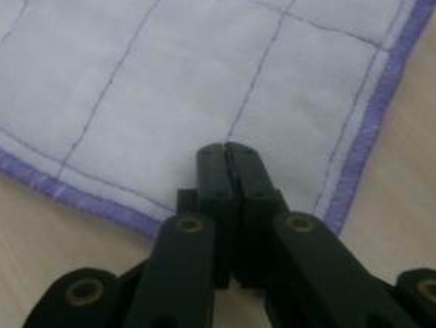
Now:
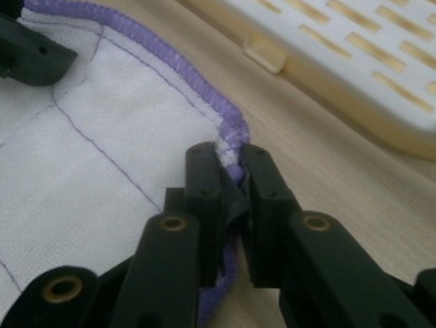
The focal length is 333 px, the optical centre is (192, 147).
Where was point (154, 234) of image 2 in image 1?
on the gripper
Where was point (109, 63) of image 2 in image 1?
out of view
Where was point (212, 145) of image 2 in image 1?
moved
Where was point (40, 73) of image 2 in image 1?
out of view
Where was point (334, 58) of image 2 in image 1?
out of view
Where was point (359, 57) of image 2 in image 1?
out of view
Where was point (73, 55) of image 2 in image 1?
out of view
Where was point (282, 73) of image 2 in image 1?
out of view
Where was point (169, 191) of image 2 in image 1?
on the gripper
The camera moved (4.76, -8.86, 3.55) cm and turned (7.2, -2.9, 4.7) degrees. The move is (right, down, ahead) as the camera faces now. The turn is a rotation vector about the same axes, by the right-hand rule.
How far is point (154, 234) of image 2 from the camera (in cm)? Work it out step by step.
In image 1: it moves with the camera, so can't triangulate
Estimated depth ≈ 6.3 cm
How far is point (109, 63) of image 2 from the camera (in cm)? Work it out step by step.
In image 1: out of view, so can't triangulate
Estimated depth ≈ 11.0 cm
